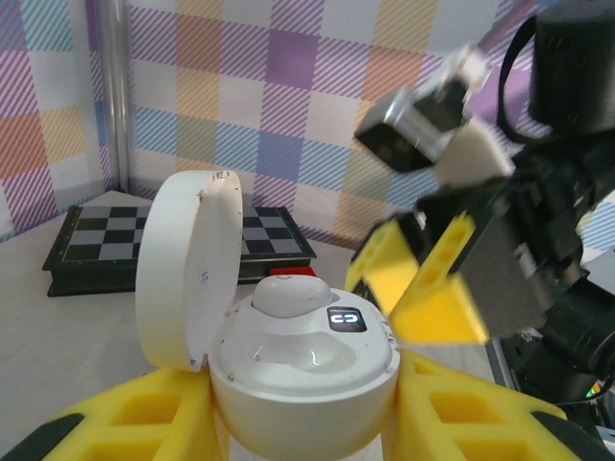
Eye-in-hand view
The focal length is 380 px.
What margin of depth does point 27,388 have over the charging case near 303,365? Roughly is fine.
Around 288mm.
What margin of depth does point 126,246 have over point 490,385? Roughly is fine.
Around 451mm.
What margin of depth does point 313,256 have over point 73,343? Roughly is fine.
Around 157mm.
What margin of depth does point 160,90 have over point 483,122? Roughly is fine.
Around 103mm.
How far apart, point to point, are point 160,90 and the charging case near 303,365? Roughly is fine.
Around 780mm.
